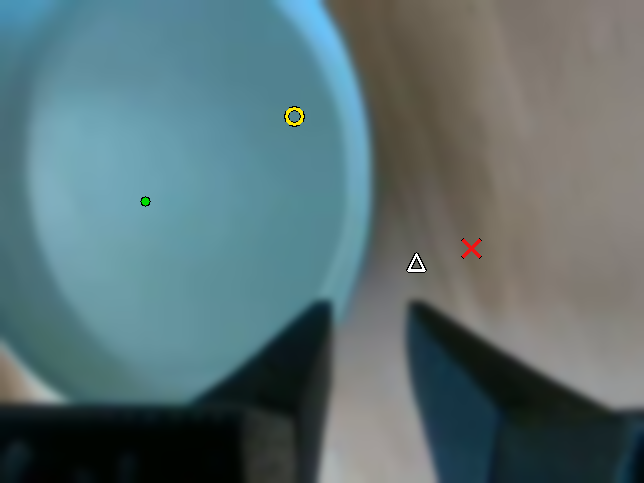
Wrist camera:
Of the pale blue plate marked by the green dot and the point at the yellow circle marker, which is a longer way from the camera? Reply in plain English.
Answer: Given the pale blue plate marked by the green dot and the point at the yellow circle marker, the farther one from the lens is the pale blue plate marked by the green dot.
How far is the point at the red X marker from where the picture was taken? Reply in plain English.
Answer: The point at the red X marker sits 13.9 centimetres from the camera.
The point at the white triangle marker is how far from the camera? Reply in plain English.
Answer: The distance between the camera and the point at the white triangle marker comes out to 14.5 centimetres.
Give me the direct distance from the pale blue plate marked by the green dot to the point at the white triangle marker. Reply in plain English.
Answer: Between the pale blue plate marked by the green dot and the point at the white triangle marker, the distance is 11.1 centimetres.
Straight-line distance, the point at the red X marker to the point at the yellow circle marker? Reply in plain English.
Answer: Measured in 3D, the distance from the point at the red X marker to the point at the yellow circle marker is 7.5 centimetres.
